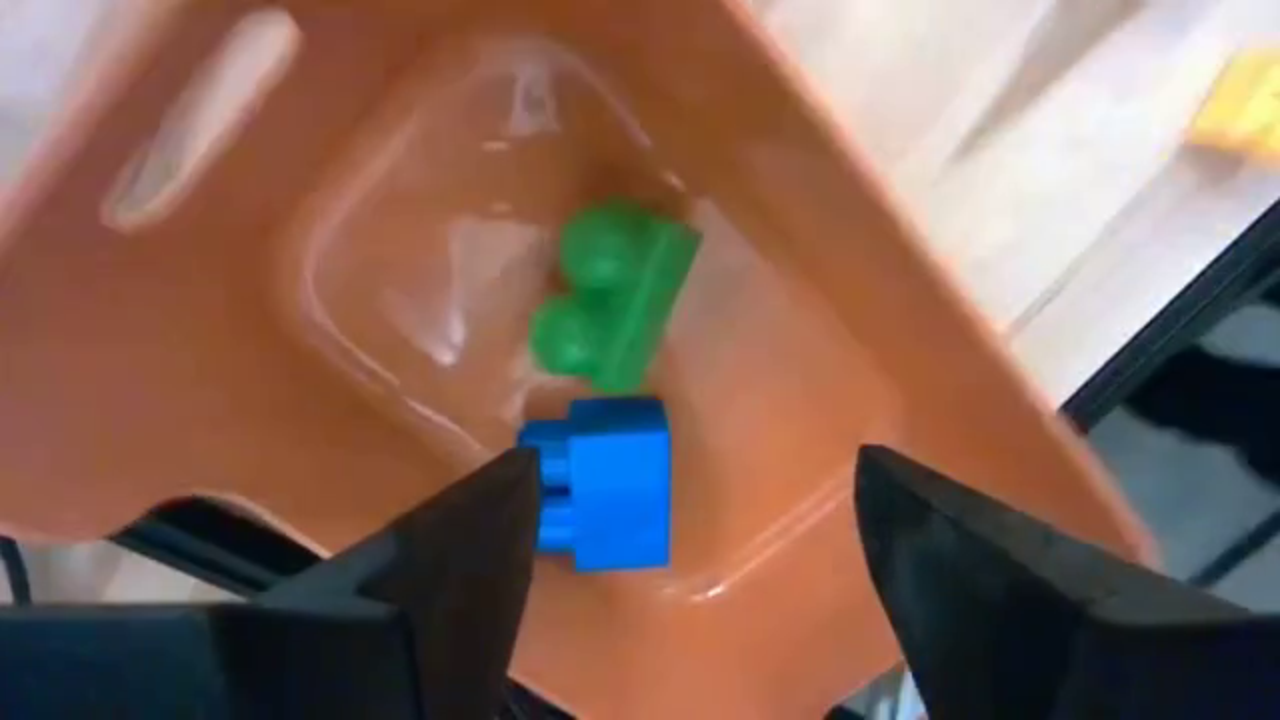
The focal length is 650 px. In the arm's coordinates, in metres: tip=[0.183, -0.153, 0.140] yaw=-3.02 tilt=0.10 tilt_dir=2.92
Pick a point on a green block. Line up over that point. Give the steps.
Green block: pixel (629, 251)
Going straight down, the gripper lands at: (639, 286)
Gap right in the image ≈ -0.004 m
Gap up in the image ≈ 0.012 m
Image right, in the arm's axes = (cos(yaw), sin(yaw)) = (cos(-3.02), sin(-3.02)) = (-0.993, -0.121)
Image up, in the arm's axes = (-sin(yaw), cos(yaw)) = (0.121, -0.993)
Move = gap right × image right + gap up × image up = -0.004 × (-0.993, -0.121) + 0.012 × (0.121, -0.993) = (0.005, -0.011) m
Target = tip + move = (0.183, -0.153) + (0.005, -0.011) = (0.188, -0.164) m
Distance to move = √(0.005² + (-0.011)²) = 0.012 m
Lined up before the move (within 0.02 m)? 0.012 < 0.02, so yes
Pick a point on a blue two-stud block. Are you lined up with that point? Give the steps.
Blue two-stud block: pixel (607, 447)
Going straight down, the gripper lands at: (639, 286)
Gap right in the image ≈ -0.014 m
Gap up in the image ≈ -0.055 m
Image right, in the arm's axes = (cos(yaw), sin(yaw)) = (cos(-3.02), sin(-3.02)) = (-0.993, -0.121)
Image up, in the arm's axes = (-sin(yaw), cos(yaw)) = (0.121, -0.993)
Move = gap right × image right + gap up × image up = -0.014 × (-0.993, -0.121) + (-0.055) × (0.121, -0.993) = (0.007, 0.056) m
Target = tip + move = (0.183, -0.153) + (0.007, 0.056) = (0.190, -0.097) m
Distance to move = √(0.007² + 0.056²) = 0.056 m
Lined up (within 0.02 m)? 0.056 ≥ 0.02, so no
